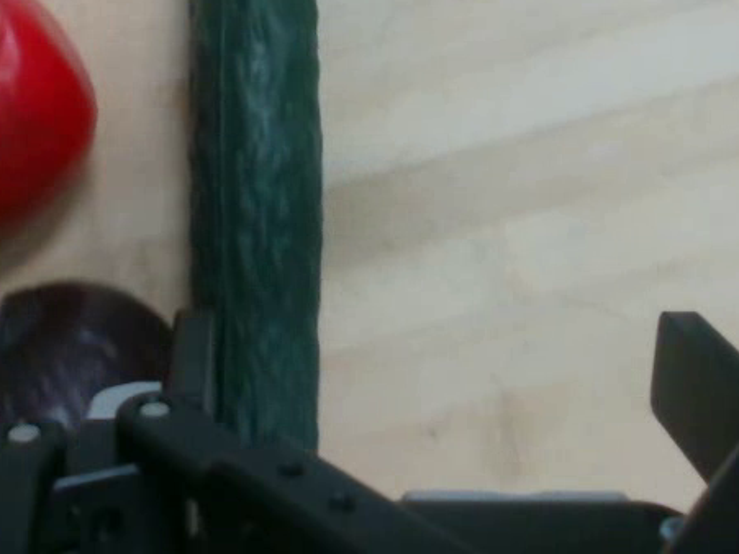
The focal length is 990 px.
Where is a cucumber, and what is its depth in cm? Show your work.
Location: (254, 143)
Edges: (190, 145), (321, 145)
Apparent size = 321 − 190 = 131 px
Real size ≈ 3.8 cm
Depth = focal length × real size / apparent size = 990 × 3.8 / 131 = 28.7 cm
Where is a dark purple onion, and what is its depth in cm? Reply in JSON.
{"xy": [27, 399], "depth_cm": 23.2}
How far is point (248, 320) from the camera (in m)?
0.267
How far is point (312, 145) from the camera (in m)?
0.284
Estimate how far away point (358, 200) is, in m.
0.312
